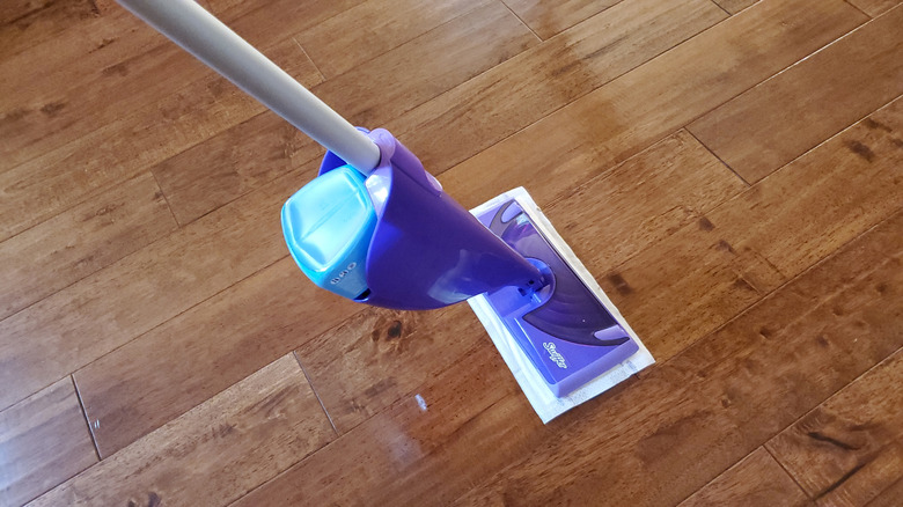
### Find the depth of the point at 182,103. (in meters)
~1.46 m

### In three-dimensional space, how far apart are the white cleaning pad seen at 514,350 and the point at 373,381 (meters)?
~0.18 m

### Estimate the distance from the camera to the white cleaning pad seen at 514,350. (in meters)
~1.22 m

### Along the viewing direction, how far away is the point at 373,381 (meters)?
~1.23 m

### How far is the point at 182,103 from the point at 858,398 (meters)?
~1.01 m

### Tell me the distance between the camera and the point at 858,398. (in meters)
~1.17 m

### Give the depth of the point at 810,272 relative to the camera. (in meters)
~1.25 m

